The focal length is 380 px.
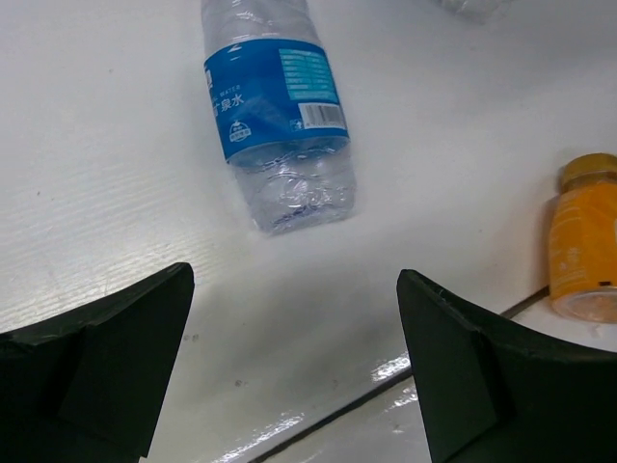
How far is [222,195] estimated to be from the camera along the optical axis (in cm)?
24.9

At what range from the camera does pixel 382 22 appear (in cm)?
29.7

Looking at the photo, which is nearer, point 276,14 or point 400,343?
point 276,14

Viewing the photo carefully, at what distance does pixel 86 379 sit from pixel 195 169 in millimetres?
184

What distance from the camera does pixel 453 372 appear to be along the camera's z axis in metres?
0.093

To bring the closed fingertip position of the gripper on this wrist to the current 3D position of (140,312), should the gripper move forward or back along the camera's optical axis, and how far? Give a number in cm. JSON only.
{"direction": "back", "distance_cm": 4.3}

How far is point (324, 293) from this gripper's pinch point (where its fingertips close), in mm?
108

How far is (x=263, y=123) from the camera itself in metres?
0.207

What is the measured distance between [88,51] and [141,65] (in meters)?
0.033

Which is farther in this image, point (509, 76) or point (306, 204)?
point (509, 76)

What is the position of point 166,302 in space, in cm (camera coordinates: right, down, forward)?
(-4.7, 2.2, 12.5)

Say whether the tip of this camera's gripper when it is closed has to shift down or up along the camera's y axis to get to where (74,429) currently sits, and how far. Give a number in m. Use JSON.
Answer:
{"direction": "down", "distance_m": 0.024}

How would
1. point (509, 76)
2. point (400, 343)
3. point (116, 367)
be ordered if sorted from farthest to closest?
point (509, 76) → point (400, 343) → point (116, 367)

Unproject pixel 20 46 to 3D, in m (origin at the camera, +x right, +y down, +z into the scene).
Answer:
(-0.181, -0.119, 0.237)

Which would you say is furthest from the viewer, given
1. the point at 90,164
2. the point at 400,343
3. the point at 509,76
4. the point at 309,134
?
the point at 509,76

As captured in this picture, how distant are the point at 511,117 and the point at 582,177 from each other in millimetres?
73

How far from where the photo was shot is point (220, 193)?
0.817 ft

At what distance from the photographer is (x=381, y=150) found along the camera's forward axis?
0.916 ft

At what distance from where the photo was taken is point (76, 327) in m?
0.085

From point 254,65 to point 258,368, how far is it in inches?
7.13

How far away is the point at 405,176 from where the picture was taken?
0.919ft

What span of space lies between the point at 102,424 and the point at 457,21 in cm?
36.0

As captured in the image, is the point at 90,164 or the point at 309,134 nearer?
the point at 309,134

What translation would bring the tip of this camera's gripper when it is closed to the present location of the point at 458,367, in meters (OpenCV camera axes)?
(0.042, 0.015, -0.059)

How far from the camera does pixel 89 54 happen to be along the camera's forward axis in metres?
0.245

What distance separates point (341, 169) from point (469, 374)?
17.1 cm

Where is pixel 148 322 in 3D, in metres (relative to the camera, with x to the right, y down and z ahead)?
(-0.047, 0.026, 0.112)
